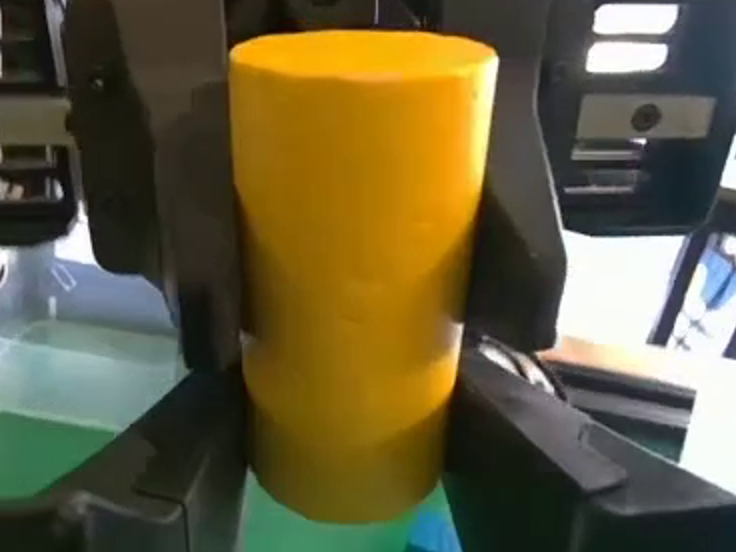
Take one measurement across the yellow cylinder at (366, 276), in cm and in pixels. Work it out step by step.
Real span: about 2.6 cm
Edge pixels: (245, 276), (467, 276)
Span in the image = 467 - 245 = 222 px
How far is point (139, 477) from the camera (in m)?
0.063
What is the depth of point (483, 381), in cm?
8.8
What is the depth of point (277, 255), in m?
0.074
